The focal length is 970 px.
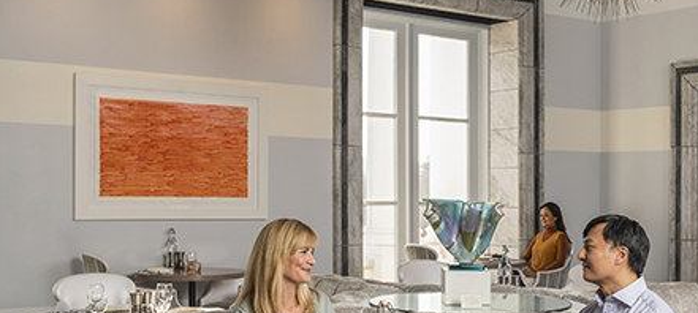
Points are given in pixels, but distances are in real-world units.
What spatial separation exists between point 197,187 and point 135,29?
4.30 ft

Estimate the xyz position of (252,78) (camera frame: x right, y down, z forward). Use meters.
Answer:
(-0.78, -0.65, 8.23)

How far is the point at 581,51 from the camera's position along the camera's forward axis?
10254 mm

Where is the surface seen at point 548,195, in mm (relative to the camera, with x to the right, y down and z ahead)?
(2078, 408, 9975)

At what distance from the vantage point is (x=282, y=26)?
8.36 m

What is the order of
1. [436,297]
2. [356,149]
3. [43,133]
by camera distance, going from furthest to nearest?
[356,149], [43,133], [436,297]

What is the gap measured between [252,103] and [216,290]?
5.15ft

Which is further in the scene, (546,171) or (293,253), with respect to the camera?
(546,171)

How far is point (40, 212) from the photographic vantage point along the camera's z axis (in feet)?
24.2

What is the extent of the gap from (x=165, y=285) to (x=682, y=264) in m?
5.99

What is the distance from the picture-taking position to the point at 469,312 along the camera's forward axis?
10.7 ft

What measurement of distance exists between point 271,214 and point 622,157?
13.2 ft

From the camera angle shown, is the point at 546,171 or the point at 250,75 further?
the point at 546,171

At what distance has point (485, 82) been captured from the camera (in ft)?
33.6

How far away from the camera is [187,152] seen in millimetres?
7909

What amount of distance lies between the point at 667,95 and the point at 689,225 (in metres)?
1.35

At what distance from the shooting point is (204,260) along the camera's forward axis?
799cm

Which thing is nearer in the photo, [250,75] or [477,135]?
[250,75]

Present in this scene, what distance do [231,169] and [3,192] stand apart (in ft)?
5.56

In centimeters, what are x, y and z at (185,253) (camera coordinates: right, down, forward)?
(-121, 74, 762)

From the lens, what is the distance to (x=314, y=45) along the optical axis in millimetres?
8502

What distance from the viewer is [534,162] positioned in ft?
32.3

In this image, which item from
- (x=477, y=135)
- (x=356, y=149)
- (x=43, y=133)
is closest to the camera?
(x=43, y=133)
